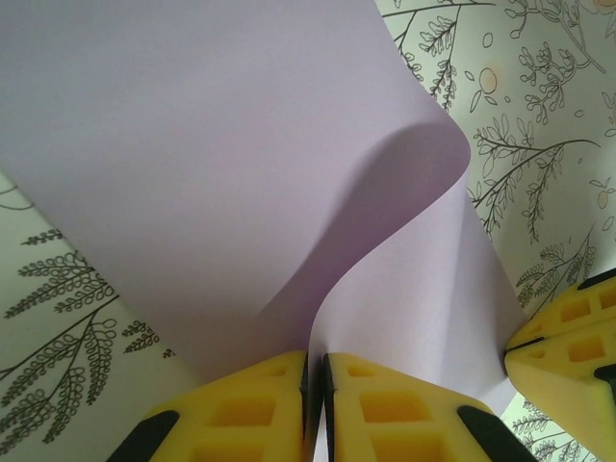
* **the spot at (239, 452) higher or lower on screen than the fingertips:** lower
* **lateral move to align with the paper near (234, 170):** left by 2.0 cm
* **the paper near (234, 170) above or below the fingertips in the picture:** above
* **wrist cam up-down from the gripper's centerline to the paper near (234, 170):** up by 4.6 cm
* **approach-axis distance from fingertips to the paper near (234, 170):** 1.6 cm
